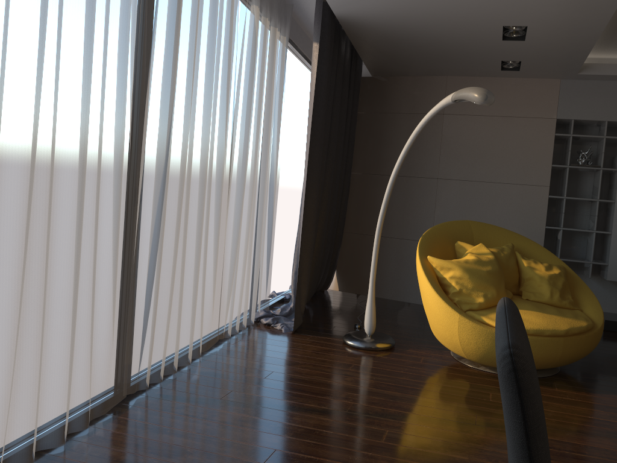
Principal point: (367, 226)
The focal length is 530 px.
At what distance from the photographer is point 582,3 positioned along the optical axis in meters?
3.46

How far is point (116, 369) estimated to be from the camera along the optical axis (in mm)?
2521

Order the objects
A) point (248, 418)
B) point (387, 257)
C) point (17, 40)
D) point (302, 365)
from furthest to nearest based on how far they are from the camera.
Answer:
point (387, 257) > point (302, 365) > point (248, 418) > point (17, 40)

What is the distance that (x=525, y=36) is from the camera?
14.2 feet

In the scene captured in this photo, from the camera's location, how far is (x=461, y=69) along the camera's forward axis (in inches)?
212

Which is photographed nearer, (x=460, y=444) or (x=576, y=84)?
(x=460, y=444)

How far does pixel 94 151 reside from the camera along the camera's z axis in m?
2.21

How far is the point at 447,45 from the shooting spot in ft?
15.2

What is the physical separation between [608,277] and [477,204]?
1.50m

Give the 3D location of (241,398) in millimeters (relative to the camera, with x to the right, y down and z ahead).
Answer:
(-667, 913, 2814)

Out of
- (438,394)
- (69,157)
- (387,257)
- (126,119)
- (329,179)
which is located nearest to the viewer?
(69,157)

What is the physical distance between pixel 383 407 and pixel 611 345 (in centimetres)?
280

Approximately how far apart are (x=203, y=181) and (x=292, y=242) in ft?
8.17

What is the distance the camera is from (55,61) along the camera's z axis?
6.36 feet

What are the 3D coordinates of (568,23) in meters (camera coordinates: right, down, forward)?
(1.47, -1.47, 3.85)

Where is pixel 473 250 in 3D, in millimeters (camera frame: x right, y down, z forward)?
(813, 185, 4048)

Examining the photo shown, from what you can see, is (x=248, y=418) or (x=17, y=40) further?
(x=248, y=418)

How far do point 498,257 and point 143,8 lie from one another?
290 centimetres

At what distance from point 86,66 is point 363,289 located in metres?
4.40

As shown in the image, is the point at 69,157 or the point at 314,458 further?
the point at 314,458

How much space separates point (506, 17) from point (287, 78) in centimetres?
207

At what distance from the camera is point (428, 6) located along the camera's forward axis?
3.76m

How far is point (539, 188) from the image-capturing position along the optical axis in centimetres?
551
